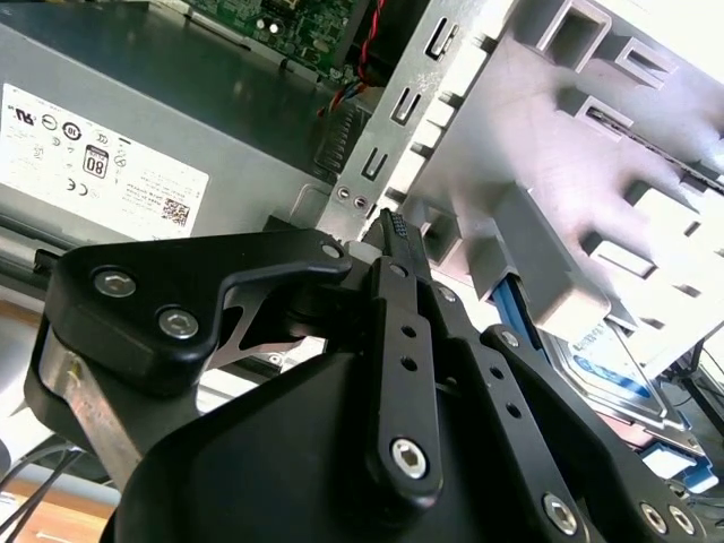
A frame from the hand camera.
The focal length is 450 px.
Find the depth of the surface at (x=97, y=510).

I'd say 858 mm.

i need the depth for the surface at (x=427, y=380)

81 mm or so.

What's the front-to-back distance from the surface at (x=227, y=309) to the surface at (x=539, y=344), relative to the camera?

172 mm farther.

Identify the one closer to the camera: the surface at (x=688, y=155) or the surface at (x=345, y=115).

the surface at (x=345, y=115)

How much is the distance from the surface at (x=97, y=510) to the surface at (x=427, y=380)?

My estimate is 1038 mm.

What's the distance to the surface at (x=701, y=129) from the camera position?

It's roughly 301 mm from the lens.

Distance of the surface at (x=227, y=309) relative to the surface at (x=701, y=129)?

~348 mm

